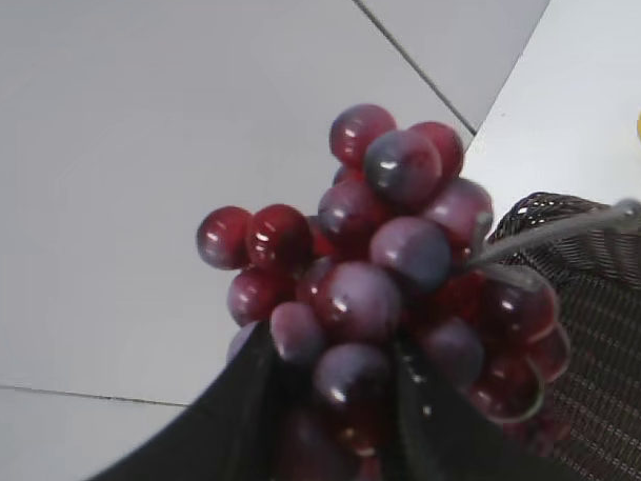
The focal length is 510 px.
Query: Depth to the surface at <597, 172>, please.
Result: Approximately 51.8 cm.
Query: Next: the surface at <307, 438> or the surface at <393, 92>, which is closer to the camera?
Result: The surface at <307, 438>.
Query: What's the spatial distance between the surface at <226, 437> and the surface at <307, 438>?
Result: Approximately 2.6 cm.
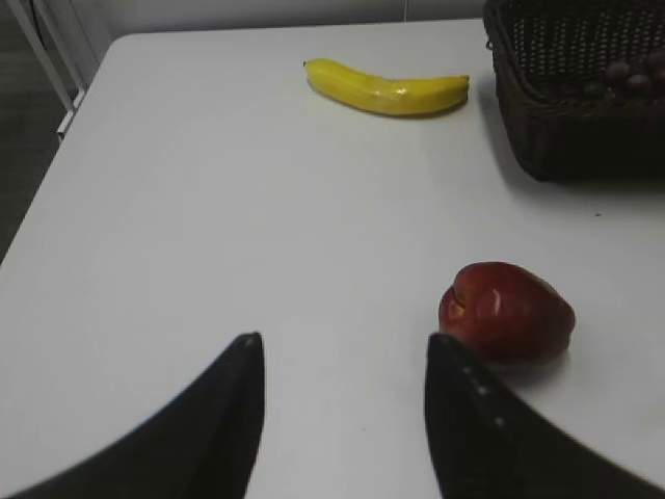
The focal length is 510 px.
Query: Depth to the surface at <245, 208>, please.
Result: Approximately 47.4 cm.
Query: Next: the surface at <474, 151> or the surface at <110, 429>, which is closer to the camera?
Result: The surface at <110, 429>.
Query: What's the spatial distance between the surface at <509, 270> and the surface at <617, 108>?
Result: Approximately 16.1 cm.
